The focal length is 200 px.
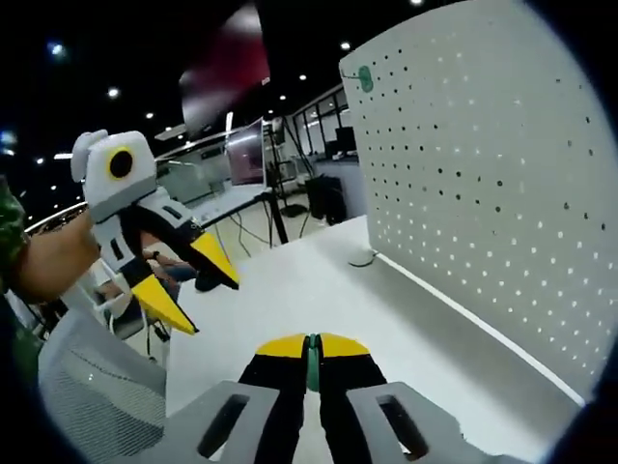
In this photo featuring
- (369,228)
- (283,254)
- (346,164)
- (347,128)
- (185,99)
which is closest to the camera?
(369,228)

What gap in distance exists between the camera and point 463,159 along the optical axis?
15.6 cm

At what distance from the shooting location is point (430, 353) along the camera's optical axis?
0.18 m

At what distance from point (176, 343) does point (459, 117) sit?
19.66 inches

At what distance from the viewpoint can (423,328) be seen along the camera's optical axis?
0.712 feet

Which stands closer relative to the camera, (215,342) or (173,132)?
(215,342)

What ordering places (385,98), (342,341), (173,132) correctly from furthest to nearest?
(173,132), (385,98), (342,341)

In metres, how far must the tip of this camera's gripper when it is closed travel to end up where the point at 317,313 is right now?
0.17

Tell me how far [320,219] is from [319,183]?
528 mm

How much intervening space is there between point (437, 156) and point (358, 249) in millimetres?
270

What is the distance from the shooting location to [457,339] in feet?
0.60

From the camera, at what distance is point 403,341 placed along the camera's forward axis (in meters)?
0.21

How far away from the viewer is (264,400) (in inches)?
1.88

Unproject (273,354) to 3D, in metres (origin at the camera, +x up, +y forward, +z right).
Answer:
(-0.051, 0.079, -0.017)

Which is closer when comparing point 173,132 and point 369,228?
point 369,228

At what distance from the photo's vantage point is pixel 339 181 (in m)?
2.43

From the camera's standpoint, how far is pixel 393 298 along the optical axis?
28.0 cm

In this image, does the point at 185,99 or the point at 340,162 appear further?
the point at 340,162

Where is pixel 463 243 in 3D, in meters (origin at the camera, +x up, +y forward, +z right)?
(-0.005, 0.193, 0.177)

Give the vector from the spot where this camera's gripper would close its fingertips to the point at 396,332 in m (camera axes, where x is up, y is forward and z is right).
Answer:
(-0.064, 0.098, 0.096)

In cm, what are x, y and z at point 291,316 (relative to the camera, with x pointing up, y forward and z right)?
(-11.7, 29.3, -3.2)

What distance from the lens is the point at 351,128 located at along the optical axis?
245.0cm

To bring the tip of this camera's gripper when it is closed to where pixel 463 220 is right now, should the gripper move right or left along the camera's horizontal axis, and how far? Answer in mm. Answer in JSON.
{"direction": "right", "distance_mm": 160}

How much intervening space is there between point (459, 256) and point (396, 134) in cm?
17.7

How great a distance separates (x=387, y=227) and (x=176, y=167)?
19.882 ft

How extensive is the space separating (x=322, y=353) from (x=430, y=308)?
231 millimetres

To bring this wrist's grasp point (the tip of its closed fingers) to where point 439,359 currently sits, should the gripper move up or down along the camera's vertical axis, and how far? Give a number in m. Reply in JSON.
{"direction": "down", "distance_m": 0.082}
